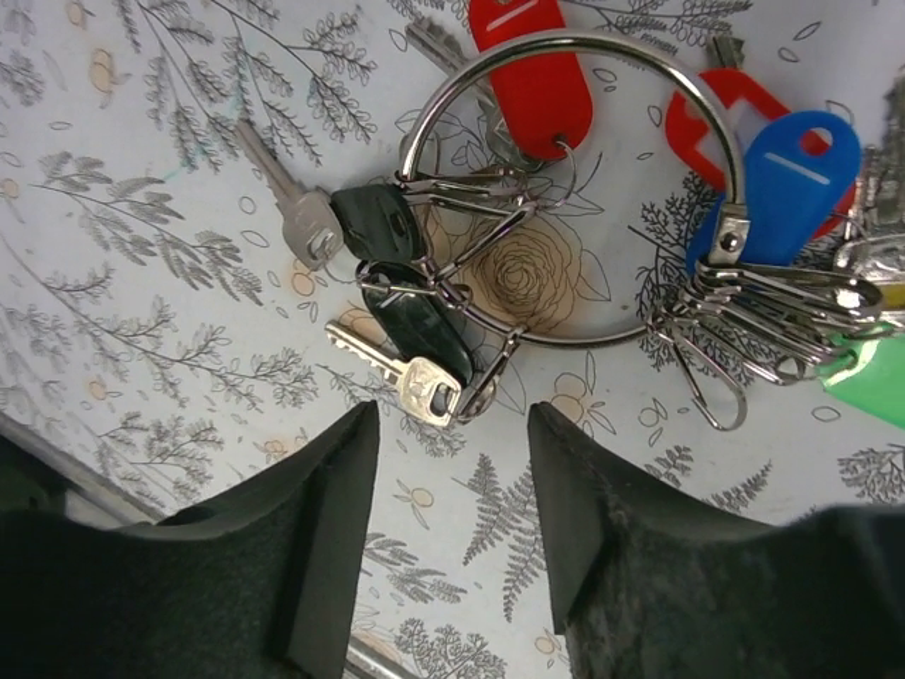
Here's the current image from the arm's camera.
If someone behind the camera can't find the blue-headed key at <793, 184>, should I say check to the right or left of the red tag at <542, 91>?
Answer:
right
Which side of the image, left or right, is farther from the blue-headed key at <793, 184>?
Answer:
left
